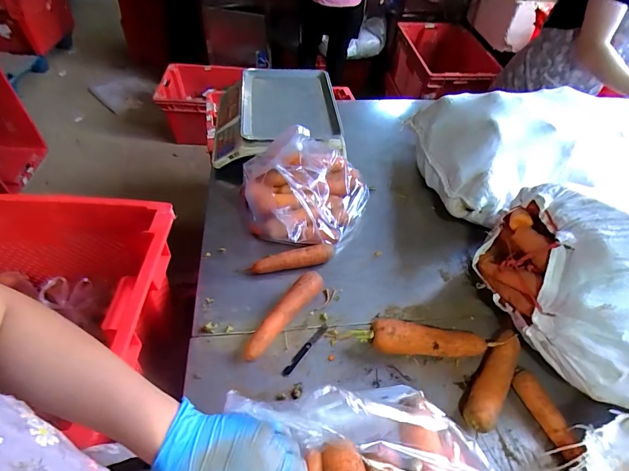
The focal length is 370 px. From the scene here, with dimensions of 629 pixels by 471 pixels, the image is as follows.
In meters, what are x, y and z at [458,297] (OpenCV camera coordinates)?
(0.286, 0.122, 0.727)

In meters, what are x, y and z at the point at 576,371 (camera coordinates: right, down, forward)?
(0.365, 0.189, 0.510)

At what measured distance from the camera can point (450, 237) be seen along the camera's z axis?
82.4cm

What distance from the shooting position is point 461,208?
73.6 cm

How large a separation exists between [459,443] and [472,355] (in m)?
0.25

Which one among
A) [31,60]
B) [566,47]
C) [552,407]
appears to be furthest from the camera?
[31,60]

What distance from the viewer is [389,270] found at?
0.76 metres

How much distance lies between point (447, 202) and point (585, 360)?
36.8 centimetres

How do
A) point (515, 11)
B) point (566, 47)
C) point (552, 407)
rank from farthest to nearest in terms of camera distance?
point (515, 11) > point (566, 47) > point (552, 407)

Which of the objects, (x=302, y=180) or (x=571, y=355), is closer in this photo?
(x=571, y=355)

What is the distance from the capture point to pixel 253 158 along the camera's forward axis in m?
0.83

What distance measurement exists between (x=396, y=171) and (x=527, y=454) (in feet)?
2.25

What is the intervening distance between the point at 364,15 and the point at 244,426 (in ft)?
8.14

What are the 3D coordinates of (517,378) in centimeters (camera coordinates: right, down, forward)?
(32.8, 23.1, 59.1)

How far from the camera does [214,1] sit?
1.73 m

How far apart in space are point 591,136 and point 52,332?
0.92 m

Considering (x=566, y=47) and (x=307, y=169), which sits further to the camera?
(x=566, y=47)

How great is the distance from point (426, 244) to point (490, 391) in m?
0.33

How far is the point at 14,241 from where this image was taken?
0.76 metres

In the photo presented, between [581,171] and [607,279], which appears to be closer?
[607,279]

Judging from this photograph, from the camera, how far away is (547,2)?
1.70 meters

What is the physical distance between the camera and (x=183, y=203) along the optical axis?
213.7 cm

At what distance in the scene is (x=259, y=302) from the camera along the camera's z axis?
0.68m
